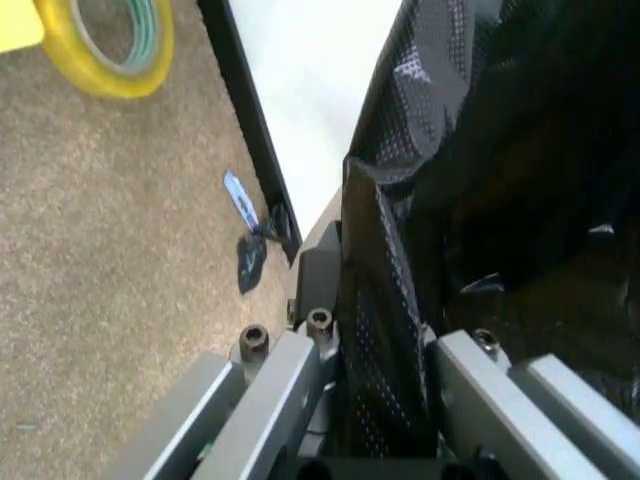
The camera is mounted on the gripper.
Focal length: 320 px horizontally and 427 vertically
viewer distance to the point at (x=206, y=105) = 46 cm.
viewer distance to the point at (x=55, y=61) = 30 cm.
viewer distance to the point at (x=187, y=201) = 45 cm.
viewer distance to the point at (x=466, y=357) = 8 cm.
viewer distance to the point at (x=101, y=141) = 35 cm.
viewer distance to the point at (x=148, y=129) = 39 cm.
